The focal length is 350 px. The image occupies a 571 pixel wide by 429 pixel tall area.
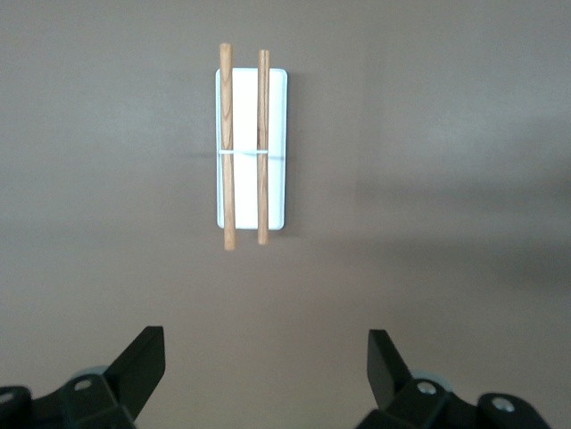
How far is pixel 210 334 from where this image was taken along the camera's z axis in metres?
0.593

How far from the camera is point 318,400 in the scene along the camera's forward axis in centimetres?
61.4

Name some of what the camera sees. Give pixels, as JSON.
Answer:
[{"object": "rack", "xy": [252, 148]}]

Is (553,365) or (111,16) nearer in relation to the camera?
(111,16)

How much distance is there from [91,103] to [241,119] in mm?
231

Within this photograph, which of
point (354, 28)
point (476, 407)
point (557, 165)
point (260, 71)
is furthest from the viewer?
point (557, 165)

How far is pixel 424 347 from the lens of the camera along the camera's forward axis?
0.593m

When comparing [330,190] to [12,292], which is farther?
[12,292]

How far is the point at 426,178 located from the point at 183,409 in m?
0.582

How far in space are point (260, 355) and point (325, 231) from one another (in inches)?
9.61

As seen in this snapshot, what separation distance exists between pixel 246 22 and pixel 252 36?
0.020 m

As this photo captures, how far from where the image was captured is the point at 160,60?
51.3 centimetres

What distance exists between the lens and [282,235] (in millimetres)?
560

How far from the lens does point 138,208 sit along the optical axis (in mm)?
554

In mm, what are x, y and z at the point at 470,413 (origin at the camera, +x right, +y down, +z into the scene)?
(54, 58, 101)

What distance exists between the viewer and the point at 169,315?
0.588 meters

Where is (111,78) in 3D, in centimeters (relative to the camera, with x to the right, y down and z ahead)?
(-26.8, -21.1, 51.8)

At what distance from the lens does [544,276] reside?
0.568 meters
